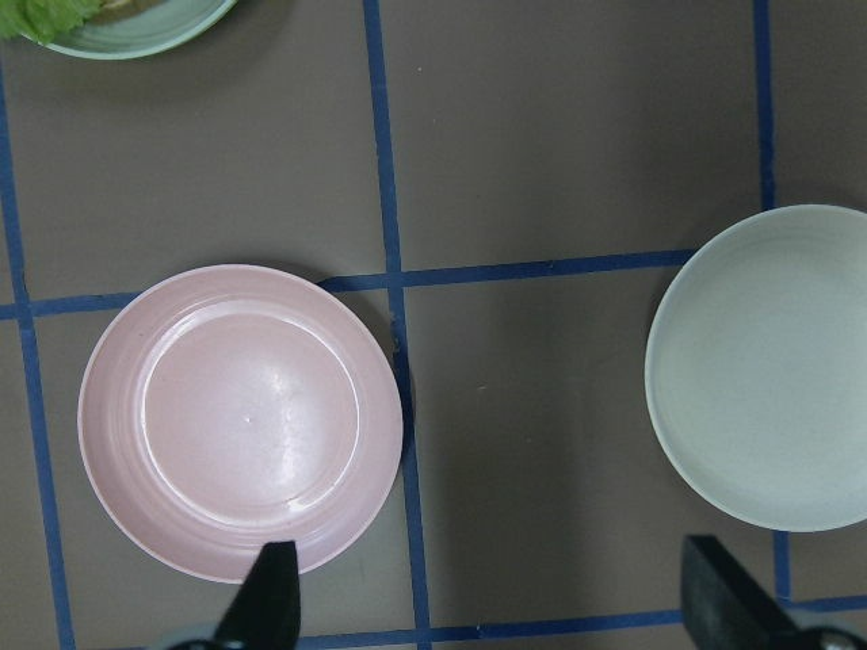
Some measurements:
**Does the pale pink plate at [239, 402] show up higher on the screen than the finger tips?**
Yes.

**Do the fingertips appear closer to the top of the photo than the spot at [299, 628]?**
Yes.

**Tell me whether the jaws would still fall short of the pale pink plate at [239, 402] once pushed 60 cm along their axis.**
No.

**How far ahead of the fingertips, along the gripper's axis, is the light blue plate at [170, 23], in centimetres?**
24.6

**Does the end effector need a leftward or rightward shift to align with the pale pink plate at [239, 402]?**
left

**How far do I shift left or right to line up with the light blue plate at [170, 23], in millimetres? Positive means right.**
-176

